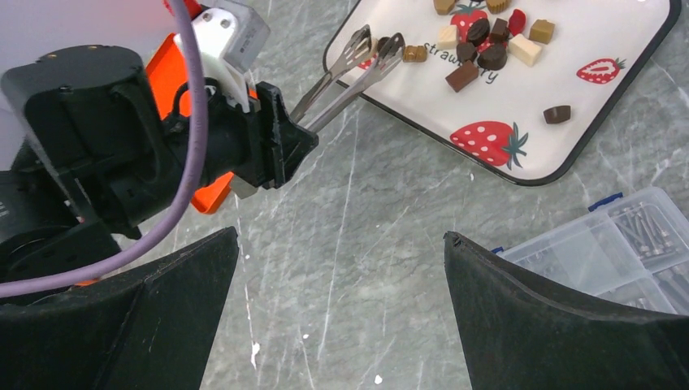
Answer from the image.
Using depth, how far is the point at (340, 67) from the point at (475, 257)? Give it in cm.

35.7cm

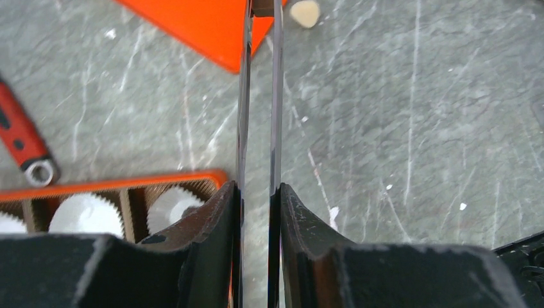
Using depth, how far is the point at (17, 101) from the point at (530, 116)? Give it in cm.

65.5cm

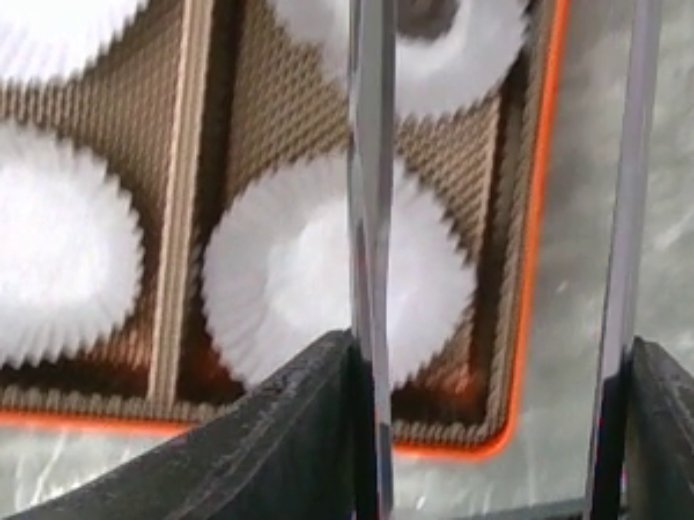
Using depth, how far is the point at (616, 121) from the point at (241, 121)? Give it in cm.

12.9cm

